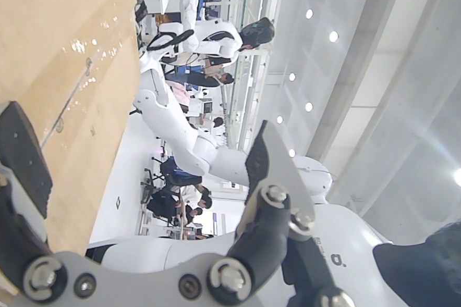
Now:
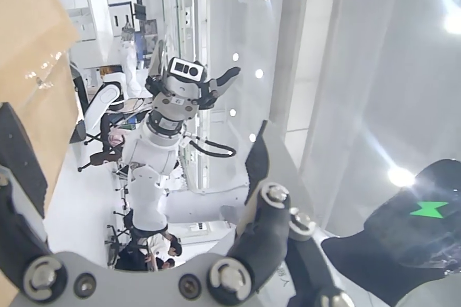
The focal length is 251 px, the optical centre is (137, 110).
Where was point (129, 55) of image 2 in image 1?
[190, 5]
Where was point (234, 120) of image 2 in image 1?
[292, 85]
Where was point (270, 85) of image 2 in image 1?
[344, 51]
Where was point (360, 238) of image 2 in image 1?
[417, 251]
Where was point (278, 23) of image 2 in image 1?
out of view
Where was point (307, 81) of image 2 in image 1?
[390, 53]
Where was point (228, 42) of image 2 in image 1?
out of view
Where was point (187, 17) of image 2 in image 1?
out of view
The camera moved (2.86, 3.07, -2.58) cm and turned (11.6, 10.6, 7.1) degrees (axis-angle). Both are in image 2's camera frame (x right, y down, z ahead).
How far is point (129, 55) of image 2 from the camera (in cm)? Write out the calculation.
In image 1: (190, 5)
Lens distortion: small
Without the rotation = (190, 5) rotated by (-11.6, -10.6, -7.1) degrees = (132, 60)
Disparity in y = 60 - 55 = 5 px, too small to triangulate
Depth ≈ 220.2 cm
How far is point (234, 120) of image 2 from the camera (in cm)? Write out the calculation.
In image 1: (292, 85)
Lens distortion: small
Without the rotation = (292, 85) rotated by (-11.6, -10.6, -7.1) degrees = (232, 121)
Disparity in x = 232 - 234 = -2 px, too small to triangulate
Depth ≈ 859.1 cm
